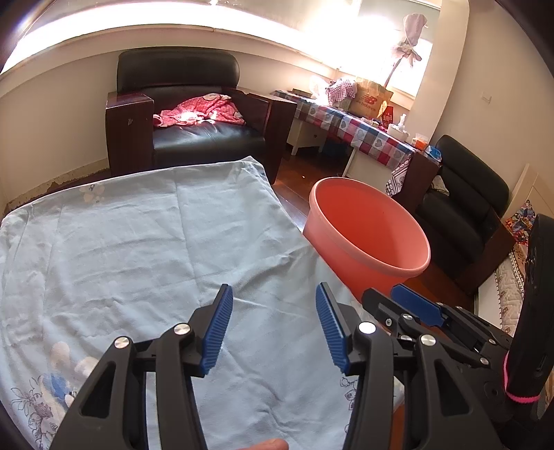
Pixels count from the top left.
> Estimate the true distance between point (142, 248) and point (356, 242). Measure in inches. No need to be exact. Format: JSON
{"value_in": 16}
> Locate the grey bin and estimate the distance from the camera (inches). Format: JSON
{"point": null, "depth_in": null}
> The blue sheet seen at (138, 249) — depth? Measure in inches. No need to be exact. Format: JSON
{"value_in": 9}
